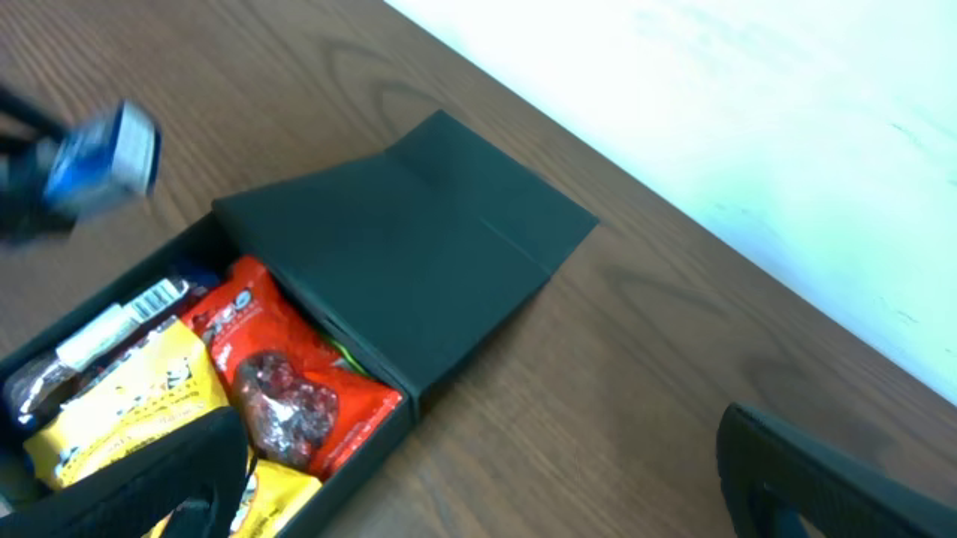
<question>From the wrist camera view, how far is the box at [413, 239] from the fingertips?
Options: 660 millimeters | 308 millimeters</question>
<answer>308 millimeters</answer>
<question>Is the yellow packet at [157, 390] beyond where the jaws end up after a 100 millimeters advance along their pointing direction?
Options: Yes | No</question>
<answer>Yes</answer>
<question>Figure out whether the yellow packet at [157, 390] lies left or right of the hand.
Options: right | left</question>
<answer>left</answer>
